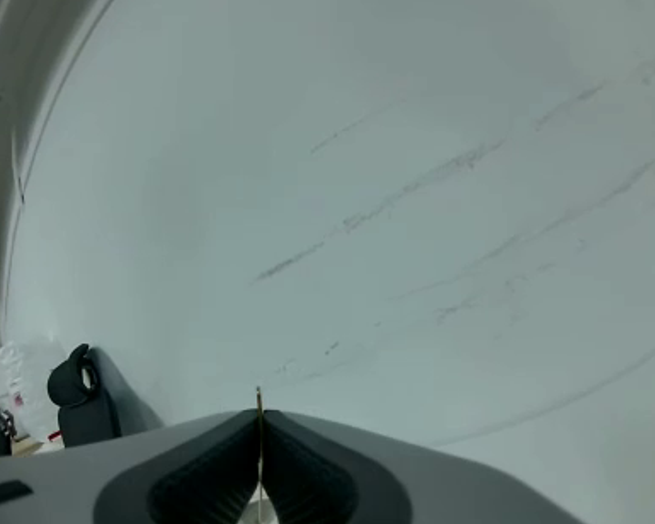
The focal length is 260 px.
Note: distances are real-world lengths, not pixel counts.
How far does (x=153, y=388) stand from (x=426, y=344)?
0.597 meters

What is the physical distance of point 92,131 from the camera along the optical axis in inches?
20.05

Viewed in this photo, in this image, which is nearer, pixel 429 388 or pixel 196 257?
pixel 429 388

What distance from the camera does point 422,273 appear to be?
304 millimetres

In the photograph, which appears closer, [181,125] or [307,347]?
[307,347]

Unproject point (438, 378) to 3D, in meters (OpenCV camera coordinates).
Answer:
(0.142, 0.140, 0.300)

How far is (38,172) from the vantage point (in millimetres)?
698

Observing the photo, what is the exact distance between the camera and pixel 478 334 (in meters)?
0.286

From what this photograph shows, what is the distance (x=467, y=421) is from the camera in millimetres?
288

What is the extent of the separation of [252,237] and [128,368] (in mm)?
538

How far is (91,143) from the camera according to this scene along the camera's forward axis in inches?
20.21

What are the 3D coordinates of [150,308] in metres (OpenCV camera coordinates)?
(-0.375, 0.097, 0.459)

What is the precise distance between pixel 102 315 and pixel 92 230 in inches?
9.77

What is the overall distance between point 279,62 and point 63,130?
92.3cm

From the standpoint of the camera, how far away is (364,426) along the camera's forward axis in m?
0.329

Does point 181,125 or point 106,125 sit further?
point 106,125

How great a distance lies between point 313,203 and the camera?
338 millimetres

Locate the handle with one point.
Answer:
[259,444]
